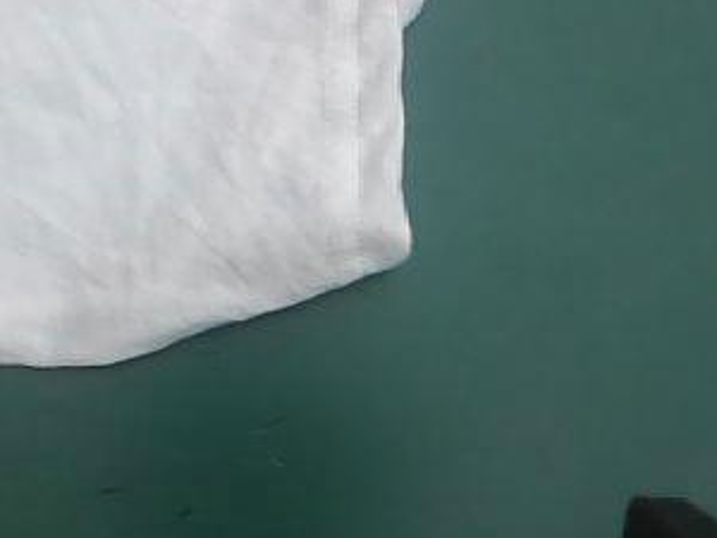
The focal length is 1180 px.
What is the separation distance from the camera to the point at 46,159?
290 millimetres

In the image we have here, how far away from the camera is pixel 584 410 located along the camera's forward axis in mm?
305

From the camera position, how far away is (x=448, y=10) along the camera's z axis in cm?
31.0

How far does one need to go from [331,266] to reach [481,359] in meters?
0.045

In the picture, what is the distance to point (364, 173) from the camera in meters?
0.303

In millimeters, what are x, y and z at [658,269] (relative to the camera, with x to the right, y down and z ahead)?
(76, 0, 310)

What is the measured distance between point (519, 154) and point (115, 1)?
0.111m

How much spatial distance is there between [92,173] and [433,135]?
0.088 m

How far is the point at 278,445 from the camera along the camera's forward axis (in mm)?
296

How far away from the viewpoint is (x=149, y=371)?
0.293 m

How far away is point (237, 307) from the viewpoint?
294 millimetres

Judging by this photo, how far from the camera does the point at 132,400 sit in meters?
0.292

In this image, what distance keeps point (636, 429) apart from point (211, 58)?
0.143m

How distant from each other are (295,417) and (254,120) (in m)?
0.076

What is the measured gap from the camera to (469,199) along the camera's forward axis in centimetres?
30.7

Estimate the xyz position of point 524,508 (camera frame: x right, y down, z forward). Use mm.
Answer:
(41, 60, 301)

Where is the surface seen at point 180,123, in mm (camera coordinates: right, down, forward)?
(-45, -37, 296)

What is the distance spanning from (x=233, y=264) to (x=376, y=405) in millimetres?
51
